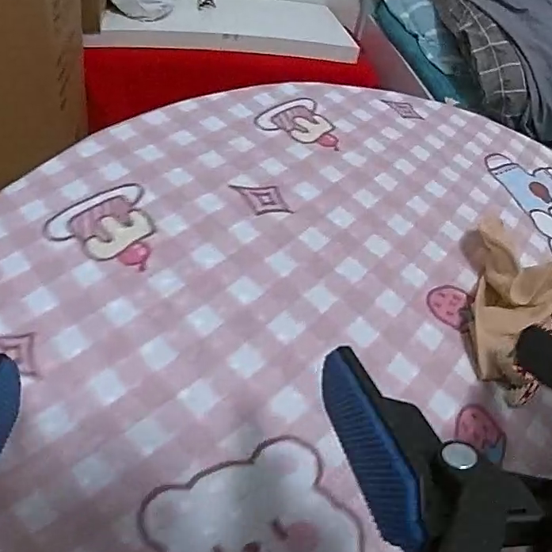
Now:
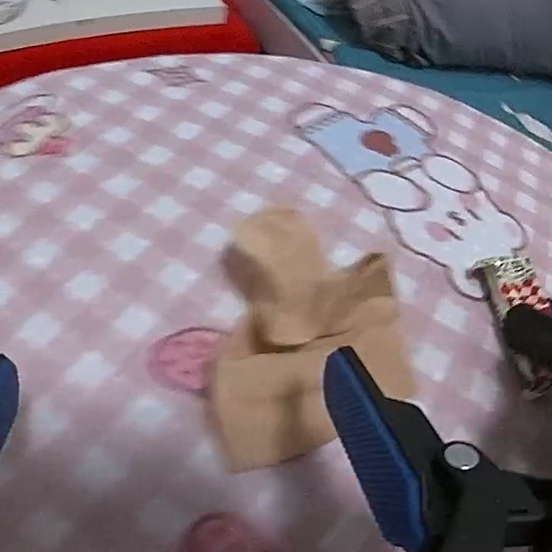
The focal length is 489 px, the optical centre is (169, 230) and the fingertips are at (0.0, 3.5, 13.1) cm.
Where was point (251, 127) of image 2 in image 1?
[461, 161]
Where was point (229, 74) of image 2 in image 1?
[439, 118]
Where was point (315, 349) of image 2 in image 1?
[525, 312]
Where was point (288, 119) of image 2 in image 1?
[483, 161]
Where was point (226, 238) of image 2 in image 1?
[460, 233]
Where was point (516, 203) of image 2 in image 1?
out of view
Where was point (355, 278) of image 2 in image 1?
out of view
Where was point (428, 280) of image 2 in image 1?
out of view
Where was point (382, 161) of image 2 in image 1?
[543, 204]
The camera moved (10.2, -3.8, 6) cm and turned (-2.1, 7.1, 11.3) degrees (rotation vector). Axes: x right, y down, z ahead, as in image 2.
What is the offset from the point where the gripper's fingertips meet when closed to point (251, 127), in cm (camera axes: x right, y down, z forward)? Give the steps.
Match in image 1: (461, 161)
Lens distortion: too large to triangulate
Depth by eye ≈ 23.4 cm
Right of the camera ≈ 4.0 cm
Down from the camera ≈ -5.1 cm
Offset = (right, down, depth) - fingertips = (4.0, -5.1, 23.4) - (0.0, 3.5, 13.1) = (4.0, -8.6, 10.3) cm
Would closing now pinch that exact spot? no
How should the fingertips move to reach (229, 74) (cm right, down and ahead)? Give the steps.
Match in image 1: (439, 118)
Lens distortion: too large to triangulate
Depth by eye ≈ 26.6 cm
Right of the camera ≈ 3.4 cm
Down from the camera ≈ -8.9 cm
Offset = (right, down, depth) - fingertips = (3.4, -8.9, 26.6) - (0.0, 3.5, 13.1) = (3.4, -12.4, 13.5) cm
Would closing now pinch that exact spot? no
